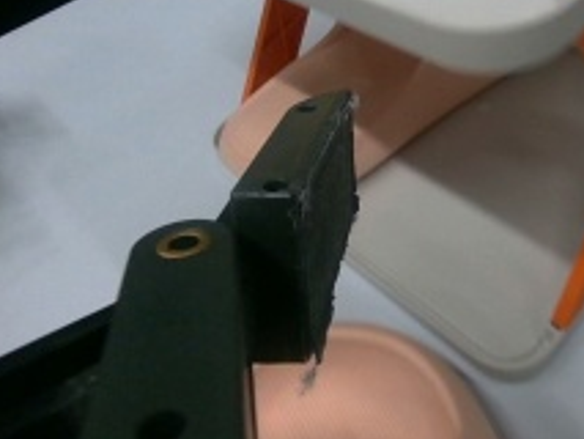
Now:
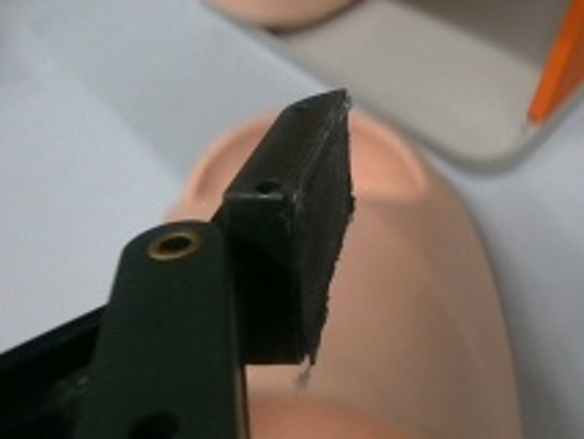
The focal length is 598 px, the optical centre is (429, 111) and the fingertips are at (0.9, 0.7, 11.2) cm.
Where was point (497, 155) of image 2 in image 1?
[522, 363]
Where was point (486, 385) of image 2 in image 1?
out of view
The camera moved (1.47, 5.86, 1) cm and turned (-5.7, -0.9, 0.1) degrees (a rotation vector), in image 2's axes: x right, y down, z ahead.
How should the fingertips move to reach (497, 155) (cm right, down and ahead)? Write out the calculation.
Match in image 1: (522, 363)
Lens distortion: small
Without the rotation = (522, 363) rotated by (5.7, 0.9, -0.1) degrees = (529, 296)
Disparity in y = 296 - 155 = 141 px
Pixels from centre = 296 - 111 = 185 px
Depth = (focal length * move down - pixels from centre * move ahead) / disparity = (598 * 5.86 - 185 * 1) / 141 = (3504.28 - 185) / 141 = 3319.28 / 141 = 23.5 cm
Right of the camera = (x - centre x) * depth / focal length = (497 - 429) * 23.5 / 598 = 2.7 cm
Down from the camera = (y - centre y) * depth / focal length = (155 - 111) * 23.5 / 598 = 1.7 cm
From the fingertips = (right, down, depth) - fingertips = (2.7, 1.7, 23.5) - (0.9, 0.7, 11.2) = (1.8, 1.0, 12.3) cm
Between the fingers? no
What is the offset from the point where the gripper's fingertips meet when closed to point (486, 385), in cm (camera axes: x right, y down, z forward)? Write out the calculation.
Match in image 1: out of view, so can't triangulate
Depth: about 15.2 cm
Right of the camera = (x - centre x) * depth / focal length = (486 - 429) * 15.2 / 598 = 1.4 cm
Down from the camera = (y - centre y) * depth / focal length = (385 - 111) * 15.2 / 598 = 7.0 cm
From the fingertips = (right, down, depth) - fingertips = (1.4, 7.0, 15.2) - (0.9, 0.7, 11.2) = (0.5, 6.3, 4.0) cm
Between the fingers? no
